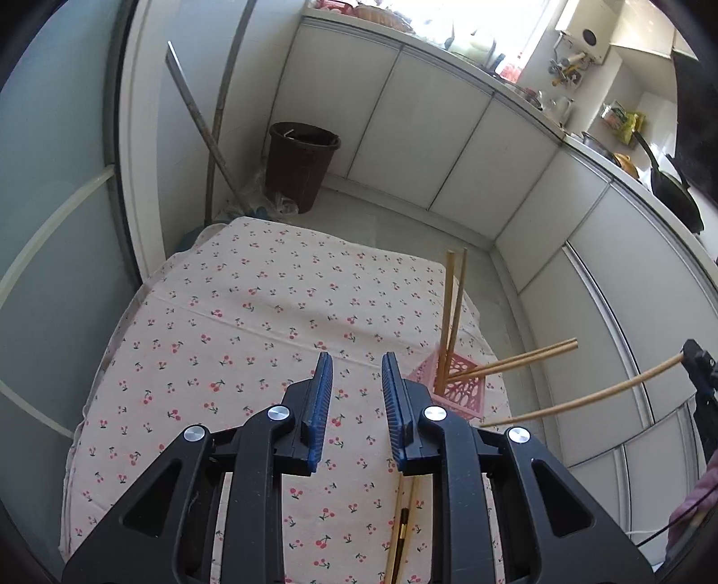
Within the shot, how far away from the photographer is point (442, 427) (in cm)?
7.0

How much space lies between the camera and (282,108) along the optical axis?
2.973ft

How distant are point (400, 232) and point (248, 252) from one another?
859 mm

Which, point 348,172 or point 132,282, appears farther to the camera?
point 348,172

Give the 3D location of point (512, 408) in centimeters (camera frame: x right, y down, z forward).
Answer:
(50.0, 37.4, 74.5)

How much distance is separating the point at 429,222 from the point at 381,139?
46.9 centimetres

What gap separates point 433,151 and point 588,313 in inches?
33.71

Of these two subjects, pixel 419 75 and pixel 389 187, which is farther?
pixel 389 187

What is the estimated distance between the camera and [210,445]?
6.2cm

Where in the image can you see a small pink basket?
(453, 389)

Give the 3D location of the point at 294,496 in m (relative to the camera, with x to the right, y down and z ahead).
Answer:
(-0.069, 0.217, 0.233)

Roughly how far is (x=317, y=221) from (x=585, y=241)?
1.003 meters

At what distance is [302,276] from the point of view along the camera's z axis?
1.441 feet

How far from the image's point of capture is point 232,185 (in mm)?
517

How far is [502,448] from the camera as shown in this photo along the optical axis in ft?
0.208

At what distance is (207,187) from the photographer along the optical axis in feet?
1.831

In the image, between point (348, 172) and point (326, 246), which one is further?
point (348, 172)

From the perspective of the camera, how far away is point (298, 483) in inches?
9.61
